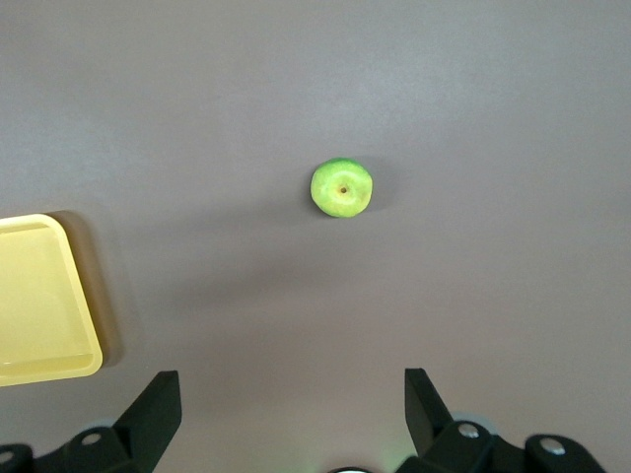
**Quick check: fingertips to the apple at 340,181, along the approach axis, how far?**
34 cm

**Please report the left/right offset of the apple at 340,181 from the gripper.**
right by 4 cm

